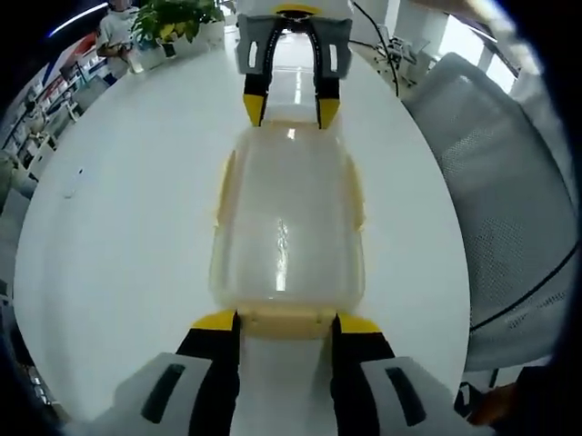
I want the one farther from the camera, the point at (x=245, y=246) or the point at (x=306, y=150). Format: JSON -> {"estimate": "point at (x=306, y=150)"}
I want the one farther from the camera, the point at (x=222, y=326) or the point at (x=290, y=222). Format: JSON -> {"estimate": "point at (x=290, y=222)"}
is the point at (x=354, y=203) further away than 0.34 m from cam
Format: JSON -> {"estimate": false}
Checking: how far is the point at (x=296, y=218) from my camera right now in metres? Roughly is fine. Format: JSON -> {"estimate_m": 0.14}
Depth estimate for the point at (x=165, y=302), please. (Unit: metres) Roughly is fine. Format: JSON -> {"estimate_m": 0.12}
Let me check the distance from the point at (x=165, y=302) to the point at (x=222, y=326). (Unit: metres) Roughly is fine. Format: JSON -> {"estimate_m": 0.08}
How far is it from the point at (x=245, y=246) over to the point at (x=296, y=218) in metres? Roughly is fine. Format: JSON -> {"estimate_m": 0.04}
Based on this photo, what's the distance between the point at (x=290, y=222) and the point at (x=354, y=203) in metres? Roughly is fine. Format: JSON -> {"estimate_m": 0.06}
